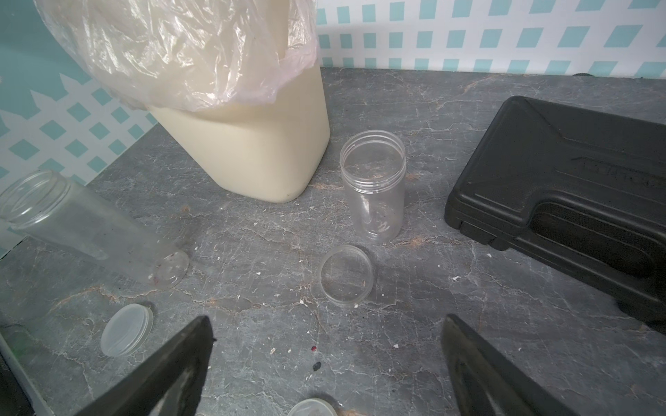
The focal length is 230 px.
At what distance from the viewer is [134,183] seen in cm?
48.2

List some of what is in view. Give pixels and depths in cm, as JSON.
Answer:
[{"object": "grey table", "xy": [126, 330], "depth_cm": 29.0}]

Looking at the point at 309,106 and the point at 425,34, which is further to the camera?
the point at 425,34

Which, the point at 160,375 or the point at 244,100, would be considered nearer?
the point at 160,375

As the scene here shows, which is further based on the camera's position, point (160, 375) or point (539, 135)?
point (539, 135)

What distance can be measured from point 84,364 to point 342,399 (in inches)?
12.74

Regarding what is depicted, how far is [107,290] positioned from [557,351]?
0.551m

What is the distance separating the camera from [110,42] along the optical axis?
0.542 ft

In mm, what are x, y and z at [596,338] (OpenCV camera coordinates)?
(239, 114, 207)

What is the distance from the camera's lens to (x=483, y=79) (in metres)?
0.439

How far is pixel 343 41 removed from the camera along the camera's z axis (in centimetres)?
56.3

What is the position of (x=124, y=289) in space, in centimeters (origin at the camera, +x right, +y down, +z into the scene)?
(-29.6, 12.0, 33.9)

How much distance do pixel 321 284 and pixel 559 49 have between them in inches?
22.04

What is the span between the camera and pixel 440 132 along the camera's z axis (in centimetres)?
38.4

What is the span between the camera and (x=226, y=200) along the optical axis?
398 millimetres

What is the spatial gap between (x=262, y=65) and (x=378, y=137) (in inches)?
4.87

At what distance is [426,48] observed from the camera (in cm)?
50.1

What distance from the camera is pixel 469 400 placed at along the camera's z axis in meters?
0.079
